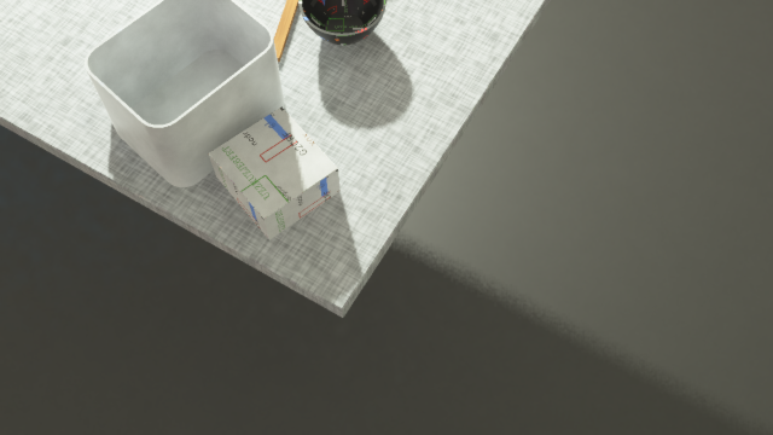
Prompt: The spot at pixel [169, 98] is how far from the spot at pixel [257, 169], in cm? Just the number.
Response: 22.1

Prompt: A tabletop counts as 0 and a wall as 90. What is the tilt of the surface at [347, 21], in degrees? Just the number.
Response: 0

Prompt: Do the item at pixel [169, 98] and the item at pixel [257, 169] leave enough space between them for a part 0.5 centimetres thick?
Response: Yes.

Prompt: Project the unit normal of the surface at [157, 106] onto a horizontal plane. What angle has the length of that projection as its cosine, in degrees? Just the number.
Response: 90

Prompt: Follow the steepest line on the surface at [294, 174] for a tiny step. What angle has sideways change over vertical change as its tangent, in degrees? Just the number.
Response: 90

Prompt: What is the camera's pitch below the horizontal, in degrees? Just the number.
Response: 62

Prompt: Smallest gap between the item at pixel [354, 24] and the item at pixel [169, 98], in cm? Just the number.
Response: 8.6

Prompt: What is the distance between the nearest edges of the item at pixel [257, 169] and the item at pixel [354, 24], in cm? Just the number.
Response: 13.8

